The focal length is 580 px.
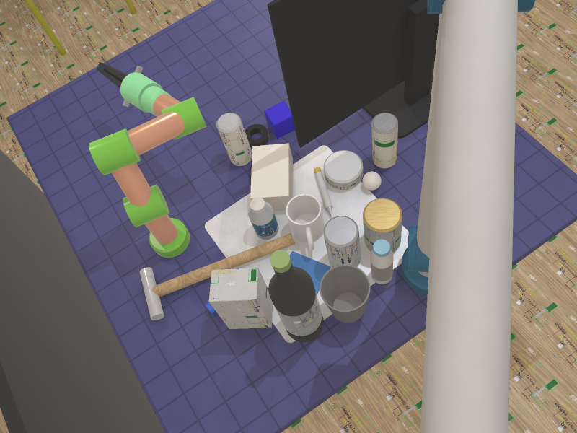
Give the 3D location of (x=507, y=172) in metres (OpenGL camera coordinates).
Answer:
(0.176, 0.035, -0.467)

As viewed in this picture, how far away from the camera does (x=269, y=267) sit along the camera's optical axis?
119.5cm

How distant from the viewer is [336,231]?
3.527ft

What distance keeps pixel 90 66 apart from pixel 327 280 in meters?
1.978

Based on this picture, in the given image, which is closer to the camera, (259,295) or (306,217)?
(259,295)

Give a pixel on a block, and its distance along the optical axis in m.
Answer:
[280, 119], 1.312 m

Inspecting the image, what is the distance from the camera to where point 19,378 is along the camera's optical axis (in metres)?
0.812

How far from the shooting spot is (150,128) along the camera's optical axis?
41.80 inches

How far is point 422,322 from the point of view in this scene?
109.6 centimetres

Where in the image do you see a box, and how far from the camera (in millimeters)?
[272, 175], 1231 millimeters

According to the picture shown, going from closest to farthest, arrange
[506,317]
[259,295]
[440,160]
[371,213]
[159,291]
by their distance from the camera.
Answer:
1. [506,317]
2. [440,160]
3. [259,295]
4. [371,213]
5. [159,291]

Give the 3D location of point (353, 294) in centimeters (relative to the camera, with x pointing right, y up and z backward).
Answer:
(12.8, -15.2, -113.6)

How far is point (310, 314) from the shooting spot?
3.277 ft

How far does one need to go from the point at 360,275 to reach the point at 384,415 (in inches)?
32.61

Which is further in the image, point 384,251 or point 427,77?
point 427,77

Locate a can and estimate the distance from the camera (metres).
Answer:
[343, 169], 1.240 metres

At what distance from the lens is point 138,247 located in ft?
4.154

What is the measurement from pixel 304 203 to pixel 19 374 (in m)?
0.615

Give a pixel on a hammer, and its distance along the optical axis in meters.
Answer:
(203, 273), 1.183 meters

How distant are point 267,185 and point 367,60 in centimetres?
32.4

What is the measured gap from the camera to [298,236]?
3.918 ft
